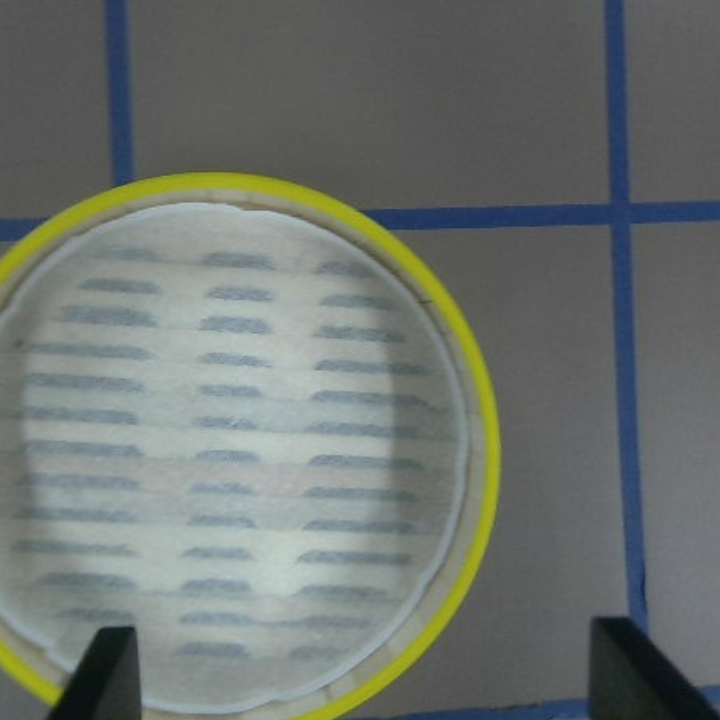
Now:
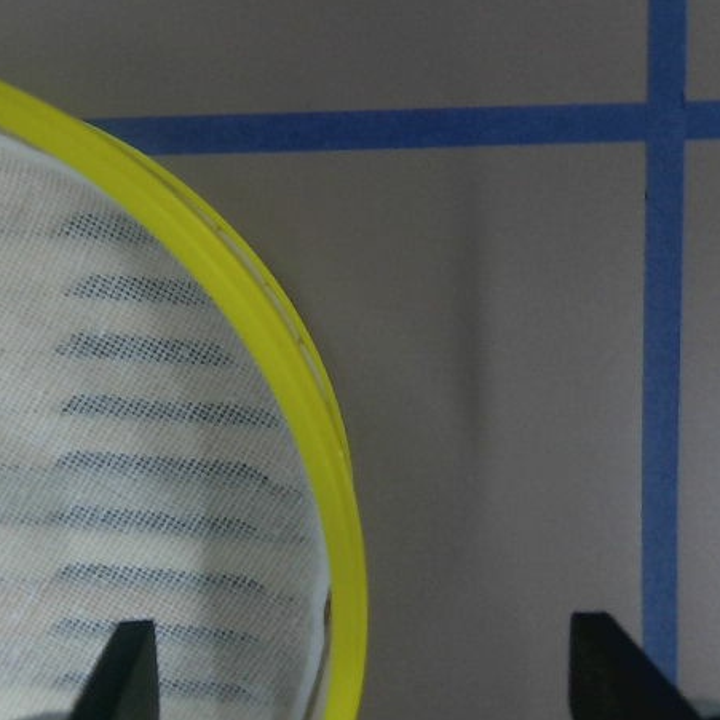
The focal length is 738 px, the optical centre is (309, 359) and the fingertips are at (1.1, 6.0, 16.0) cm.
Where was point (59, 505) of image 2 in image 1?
[314, 421]
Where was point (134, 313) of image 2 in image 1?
[357, 314]
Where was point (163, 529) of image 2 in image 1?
[371, 433]
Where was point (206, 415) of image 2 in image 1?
[395, 370]
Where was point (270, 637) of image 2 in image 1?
[427, 493]
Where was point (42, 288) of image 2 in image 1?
[308, 301]
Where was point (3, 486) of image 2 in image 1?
[284, 410]
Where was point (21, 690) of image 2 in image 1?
[288, 531]
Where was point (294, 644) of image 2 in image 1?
[442, 495]
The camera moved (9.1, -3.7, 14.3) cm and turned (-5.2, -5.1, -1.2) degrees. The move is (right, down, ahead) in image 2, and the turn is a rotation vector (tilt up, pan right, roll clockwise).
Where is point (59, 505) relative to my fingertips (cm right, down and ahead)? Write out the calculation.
Match in image 1: (314, 421)
Lens distortion: small
Without the rotation = (314, 421) rotated by (5.2, 5.1, 1.2) degrees = (379, 355)
Disparity in x = 379 - 59 = 320 px
Pixels from centre = 379 - 309 = 70 px
Depth = (focal length * move right - pixels from centre * move ahead) / disparity = (738 * 9.1 - 70 * 14.3) / 320 = (6715.8 - 1001) / 320 = 5714.8 / 320 = 17.9 cm
Right of the camera = (x - centre x) * depth / focal length = (59 - 309) * 17.9 / 738 = -6.1 cm
Down from the camera = (y - centre y) * depth / focal length = (505 - 359) * 17.9 / 738 = 3.5 cm
From the fingertips = (right, down, depth) - fingertips = (-6.1, 3.5, 17.9) - (1.1, 6.0, 16.0) = (-7.2, -2.5, 1.9) cm
Between the fingers? no
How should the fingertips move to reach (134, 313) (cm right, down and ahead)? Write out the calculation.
Match in image 1: (357, 314)
Lens distortion: small
Without the rotation = (357, 314) rotated by (5.2, 5.1, 1.2) degrees = (426, 247)
Disparity in x = 426 - 134 = 292 px
Pixels from centre = 426 - 309 = 117 px
Depth = (focal length * move right - pixels from centre * move ahead) / disparity = (738 * 9.1 - 117 * 14.3) / 292 = (6715.8 - 1673.1) / 292 = 5042.7 / 292 = 17.3 cm
Right of the camera = (x - centre x) * depth / focal length = (134 - 309) * 17.3 / 738 = -4.1 cm
Down from the camera = (y - centre y) * depth / focal length = (313 - 359) * 17.3 / 738 = -1.1 cm
From the fingertips = (right, down, depth) - fingertips = (-4.1, -1.1, 17.3) - (1.1, 6.0, 16.0) = (-5.2, -7.1, 1.3) cm
Between the fingers? no
